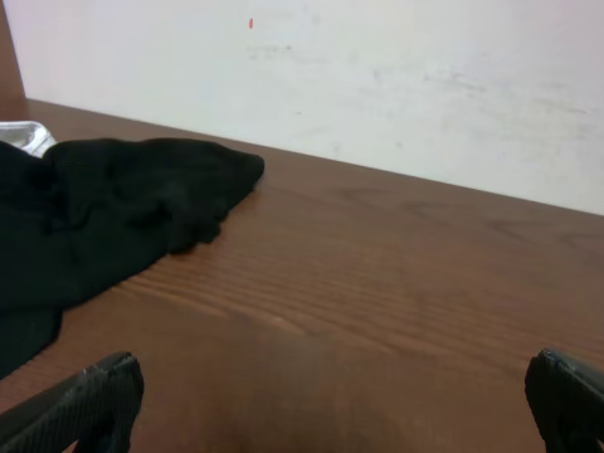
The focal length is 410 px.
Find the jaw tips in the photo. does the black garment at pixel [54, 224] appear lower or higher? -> In the photo, the black garment at pixel [54, 224] appears higher than the jaw tips.
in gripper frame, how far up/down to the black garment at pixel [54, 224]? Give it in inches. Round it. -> Go 3 inches down.
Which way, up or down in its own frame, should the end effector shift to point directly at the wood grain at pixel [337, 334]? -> Move down.
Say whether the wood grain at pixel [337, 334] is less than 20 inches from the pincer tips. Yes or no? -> Yes
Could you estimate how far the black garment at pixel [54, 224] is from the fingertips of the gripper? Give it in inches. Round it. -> Looks like 13 inches.
